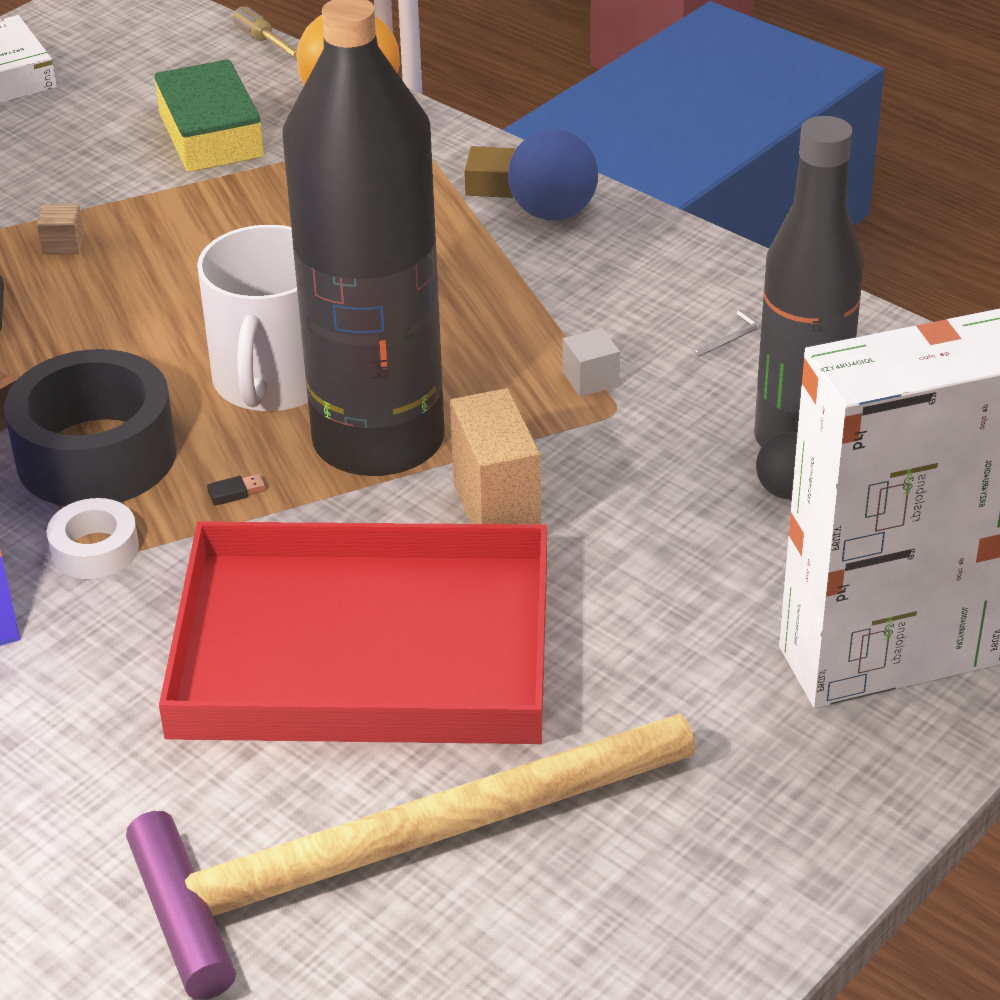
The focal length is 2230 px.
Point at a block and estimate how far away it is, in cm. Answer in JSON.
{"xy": [591, 362], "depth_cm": 148.5}
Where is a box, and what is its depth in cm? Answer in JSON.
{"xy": [495, 460], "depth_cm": 134.1}
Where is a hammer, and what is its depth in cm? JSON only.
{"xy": [366, 841], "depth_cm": 118.0}
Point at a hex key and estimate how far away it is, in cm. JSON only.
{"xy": [732, 336], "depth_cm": 154.1}
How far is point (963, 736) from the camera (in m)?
1.259
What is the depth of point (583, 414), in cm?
148.5
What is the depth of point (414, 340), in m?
1.384
